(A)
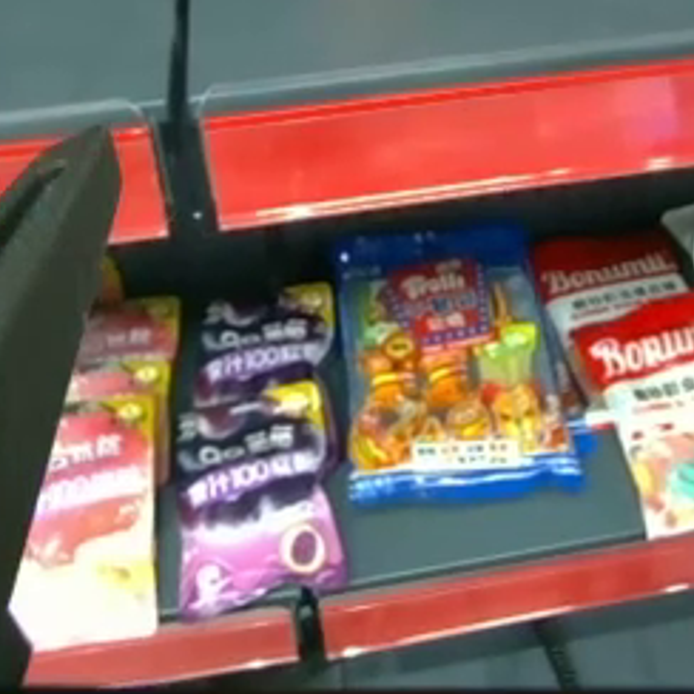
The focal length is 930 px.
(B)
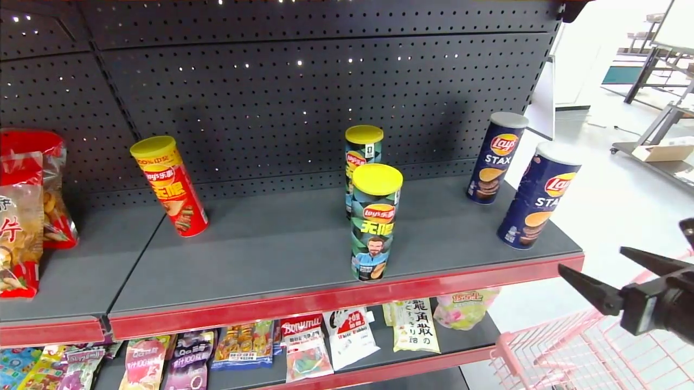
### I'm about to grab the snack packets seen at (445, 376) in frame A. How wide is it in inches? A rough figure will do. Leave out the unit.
6

